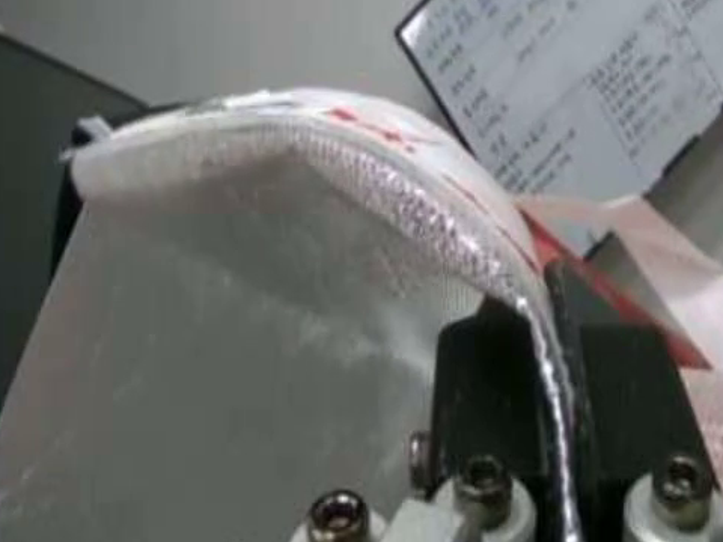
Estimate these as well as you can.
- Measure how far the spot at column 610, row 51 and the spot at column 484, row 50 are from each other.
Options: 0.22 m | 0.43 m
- 0.43 m
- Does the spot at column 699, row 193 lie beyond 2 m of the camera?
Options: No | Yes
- Yes
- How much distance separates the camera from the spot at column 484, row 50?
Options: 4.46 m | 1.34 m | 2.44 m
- 2.44 m
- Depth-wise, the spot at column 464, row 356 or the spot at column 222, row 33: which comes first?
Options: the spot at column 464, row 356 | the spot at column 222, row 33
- the spot at column 464, row 356
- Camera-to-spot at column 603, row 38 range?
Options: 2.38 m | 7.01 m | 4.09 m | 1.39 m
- 2.38 m
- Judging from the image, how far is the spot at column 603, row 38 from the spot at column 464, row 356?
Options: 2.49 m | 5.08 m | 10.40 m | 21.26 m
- 2.49 m
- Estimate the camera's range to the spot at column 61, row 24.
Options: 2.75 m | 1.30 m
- 2.75 m
